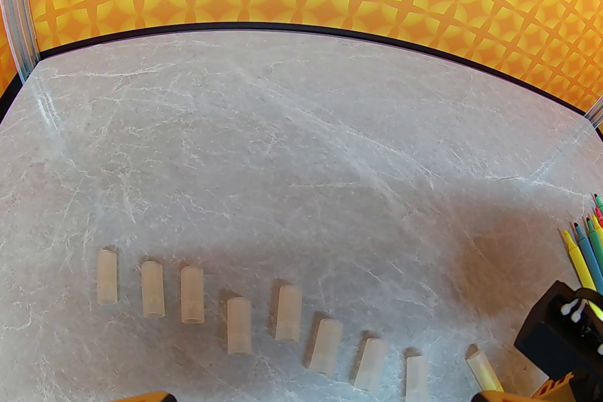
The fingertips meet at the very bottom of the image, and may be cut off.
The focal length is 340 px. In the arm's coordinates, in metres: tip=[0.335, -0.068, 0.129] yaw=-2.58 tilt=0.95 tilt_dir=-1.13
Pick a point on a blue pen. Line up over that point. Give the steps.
Blue pen: pixel (584, 244)
Spot straight below the gripper: (265, 401)
Error right in the image: about 0.381 m
Error up in the image: about 0.140 m
Image right, in the arm's axes = (cos(yaw), sin(yaw)) = (cos(-2.58), sin(-2.58)) = (-0.846, -0.533)
Image up, in the arm's axes = (-sin(yaw), cos(yaw)) = (0.533, -0.846)
Move = error right * image right + error up * image up = 0.381 * (-0.846, -0.533) + 0.140 * (0.533, -0.846) = (-0.248, -0.322) m
Goal = tip + move = (0.335, -0.068) + (-0.248, -0.322) = (0.087, -0.390) m
Distance to move = sqrt((-0.248)^2 + (-0.322)^2) = 0.406 m
Lined up before the move (within 0.02 m)? 0.406 >= 0.02, so no
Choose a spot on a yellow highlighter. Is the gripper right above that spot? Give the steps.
Yellow highlighter: pixel (586, 280)
Spot straight below the gripper: (265, 401)
Error right in the image: about 0.359 m
Error up in the image: about 0.091 m
Image right, in the arm's axes = (cos(yaw), sin(yaw)) = (cos(-2.58), sin(-2.58)) = (-0.846, -0.533)
Image up, in the arm's axes = (-sin(yaw), cos(yaw)) = (0.533, -0.846)
Move = error right * image right + error up * image up = 0.359 * (-0.846, -0.533) + 0.091 * (0.533, -0.846) = (-0.255, -0.268) m
Goal = tip + move = (0.335, -0.068) + (-0.255, -0.268) = (0.080, -0.336) m
Distance to move = sqrt((-0.255)^2 + (-0.268)^2) = 0.370 m
Lined up (within 0.02 m)? 0.370 >= 0.02, so no
